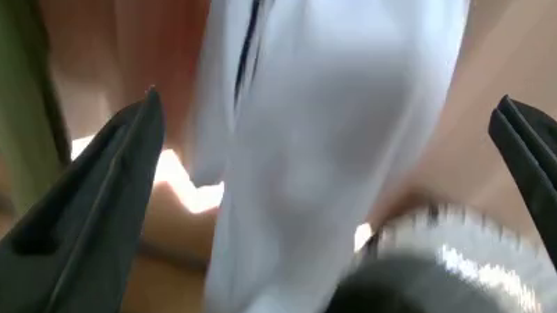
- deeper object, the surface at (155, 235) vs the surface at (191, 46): The surface at (155, 235)
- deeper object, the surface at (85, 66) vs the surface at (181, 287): The surface at (181, 287)
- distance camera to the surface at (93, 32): 29.4 inches
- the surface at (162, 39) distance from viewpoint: 29.3 inches
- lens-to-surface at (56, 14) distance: 28.7 inches
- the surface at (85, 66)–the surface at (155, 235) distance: 15.3 inches
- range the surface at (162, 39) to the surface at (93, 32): 4.5 inches
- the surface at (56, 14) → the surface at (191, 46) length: 8.6 inches
